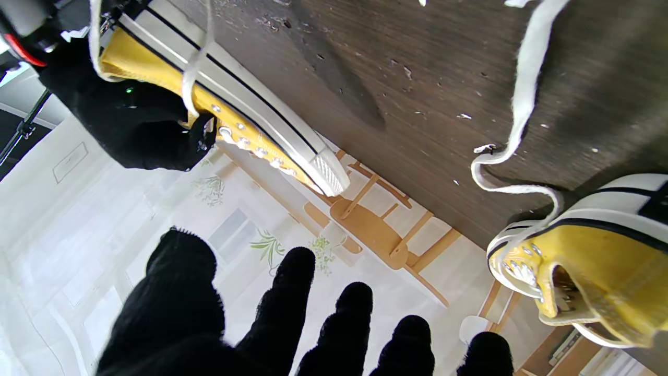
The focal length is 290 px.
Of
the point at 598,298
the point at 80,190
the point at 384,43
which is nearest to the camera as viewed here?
the point at 598,298

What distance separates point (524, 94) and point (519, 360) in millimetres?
380

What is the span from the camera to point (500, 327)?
382 mm

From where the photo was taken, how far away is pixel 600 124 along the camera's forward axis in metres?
0.12

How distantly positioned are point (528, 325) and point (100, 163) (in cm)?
96.7

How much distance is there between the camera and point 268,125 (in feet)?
0.77

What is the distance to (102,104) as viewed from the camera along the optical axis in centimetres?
21.8

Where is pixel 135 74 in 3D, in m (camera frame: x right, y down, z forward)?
(-0.134, -0.091, 0.201)

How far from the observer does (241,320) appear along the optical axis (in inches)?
20.41

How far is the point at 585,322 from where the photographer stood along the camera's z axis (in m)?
0.15

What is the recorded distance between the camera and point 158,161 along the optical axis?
26.3 cm

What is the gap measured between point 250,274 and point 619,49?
0.54 meters

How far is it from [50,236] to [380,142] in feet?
2.87

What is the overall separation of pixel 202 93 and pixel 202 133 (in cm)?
3.7

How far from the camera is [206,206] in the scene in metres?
0.60

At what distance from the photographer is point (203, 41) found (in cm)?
20.1

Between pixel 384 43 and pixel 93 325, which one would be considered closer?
pixel 384 43

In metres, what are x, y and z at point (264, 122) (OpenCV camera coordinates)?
(-0.048, -0.065, 0.233)

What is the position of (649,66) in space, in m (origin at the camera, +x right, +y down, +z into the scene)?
(0.108, -0.045, 0.091)

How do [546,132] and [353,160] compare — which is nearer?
[546,132]

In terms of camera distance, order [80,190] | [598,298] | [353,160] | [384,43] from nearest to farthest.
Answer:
1. [598,298]
2. [384,43]
3. [353,160]
4. [80,190]

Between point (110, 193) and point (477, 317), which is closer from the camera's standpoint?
point (477, 317)

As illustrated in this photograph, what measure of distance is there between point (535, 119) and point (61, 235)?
969 mm
